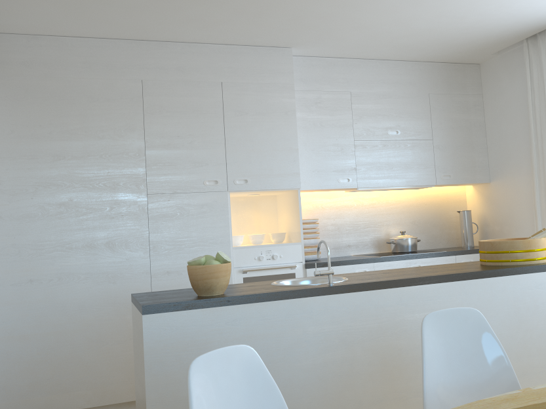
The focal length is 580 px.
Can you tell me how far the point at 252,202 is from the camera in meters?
5.11

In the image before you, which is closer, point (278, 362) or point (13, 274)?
point (278, 362)

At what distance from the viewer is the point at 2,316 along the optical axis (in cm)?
394

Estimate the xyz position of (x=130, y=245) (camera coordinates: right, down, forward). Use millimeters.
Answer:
(-1018, 292, 4213)

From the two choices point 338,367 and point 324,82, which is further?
point 324,82

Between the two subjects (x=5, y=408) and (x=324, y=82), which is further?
(x=324, y=82)

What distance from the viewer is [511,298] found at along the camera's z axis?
3034 mm

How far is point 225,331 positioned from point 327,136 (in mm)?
2737

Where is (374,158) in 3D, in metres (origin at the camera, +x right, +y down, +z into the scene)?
(0.90, -0.41, 5.08)

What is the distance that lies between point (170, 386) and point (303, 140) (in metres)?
2.82

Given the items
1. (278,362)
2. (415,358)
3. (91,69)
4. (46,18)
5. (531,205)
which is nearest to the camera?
(278,362)

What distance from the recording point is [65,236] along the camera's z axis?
408 cm

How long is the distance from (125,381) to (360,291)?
2.16m

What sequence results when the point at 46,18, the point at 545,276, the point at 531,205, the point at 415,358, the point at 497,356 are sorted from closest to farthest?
the point at 497,356
the point at 415,358
the point at 545,276
the point at 46,18
the point at 531,205

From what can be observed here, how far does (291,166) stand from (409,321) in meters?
2.06

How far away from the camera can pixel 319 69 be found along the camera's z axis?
497cm

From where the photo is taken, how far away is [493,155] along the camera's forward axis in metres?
5.37

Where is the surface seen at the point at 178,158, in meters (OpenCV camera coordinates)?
(-0.70, -0.34, 4.36)

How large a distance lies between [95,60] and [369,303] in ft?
8.93

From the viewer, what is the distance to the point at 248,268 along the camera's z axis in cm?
449

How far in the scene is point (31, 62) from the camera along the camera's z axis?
4.08 m

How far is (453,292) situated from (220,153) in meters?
2.19

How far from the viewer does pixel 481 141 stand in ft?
17.9
